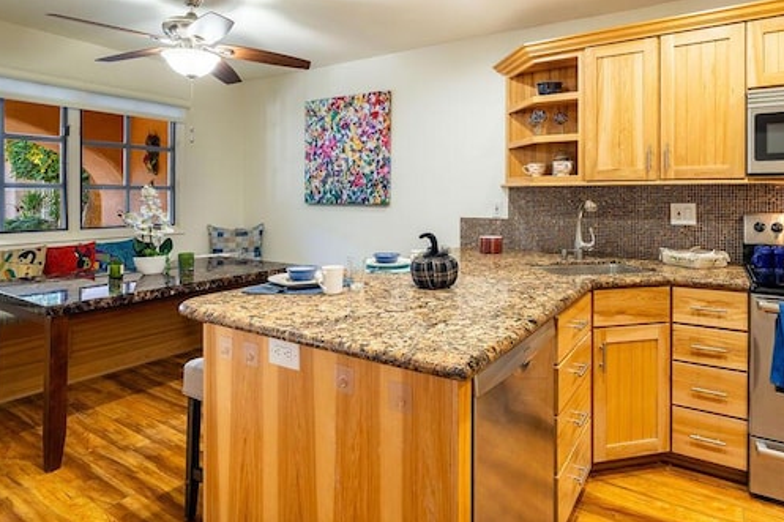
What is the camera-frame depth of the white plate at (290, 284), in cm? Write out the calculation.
Edge pixels: (268, 277), (318, 286)
True size across the view ~ 19.1 cm
Size in the image = sqrt((318 - 268)**2 + (286 - 277)**2) = 51 px
Focal length ~ 490 px
Distance = focal length * true size / size in the image = 490 * 19.1 / 51 = 183.5 cm
